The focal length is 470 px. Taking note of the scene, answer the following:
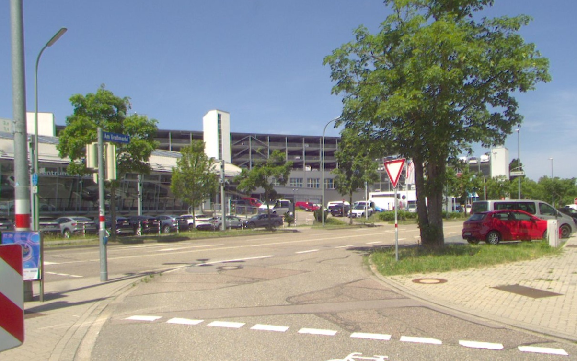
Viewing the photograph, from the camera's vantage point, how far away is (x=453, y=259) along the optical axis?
1266 cm

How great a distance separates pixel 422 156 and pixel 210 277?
772cm

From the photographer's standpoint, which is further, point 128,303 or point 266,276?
point 266,276

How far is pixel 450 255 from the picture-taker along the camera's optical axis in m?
13.8

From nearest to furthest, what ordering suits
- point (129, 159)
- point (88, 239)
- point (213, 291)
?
point (213, 291)
point (88, 239)
point (129, 159)

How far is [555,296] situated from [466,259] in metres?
4.53

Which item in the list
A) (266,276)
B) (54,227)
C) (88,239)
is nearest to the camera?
(266,276)

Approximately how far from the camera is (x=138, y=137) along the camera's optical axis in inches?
975

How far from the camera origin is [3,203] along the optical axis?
134 ft

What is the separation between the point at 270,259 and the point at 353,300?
825 cm

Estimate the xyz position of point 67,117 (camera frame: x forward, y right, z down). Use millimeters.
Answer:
(26022, -11911, -3232)

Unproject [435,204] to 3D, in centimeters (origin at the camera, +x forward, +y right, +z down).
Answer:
(1530, 482, 76)

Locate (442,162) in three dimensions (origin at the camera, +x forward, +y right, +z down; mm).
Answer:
(15620, 5117, -579)

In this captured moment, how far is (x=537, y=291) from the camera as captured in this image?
28.4ft

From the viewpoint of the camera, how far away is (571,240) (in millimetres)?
20779

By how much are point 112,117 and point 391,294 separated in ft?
67.7

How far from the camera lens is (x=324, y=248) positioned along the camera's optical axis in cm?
2080

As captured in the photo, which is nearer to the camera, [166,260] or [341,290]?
[341,290]

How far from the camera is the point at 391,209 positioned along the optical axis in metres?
66.8

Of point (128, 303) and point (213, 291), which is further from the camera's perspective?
point (213, 291)

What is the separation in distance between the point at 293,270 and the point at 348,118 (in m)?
6.80

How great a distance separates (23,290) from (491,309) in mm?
6789

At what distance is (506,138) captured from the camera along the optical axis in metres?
16.6
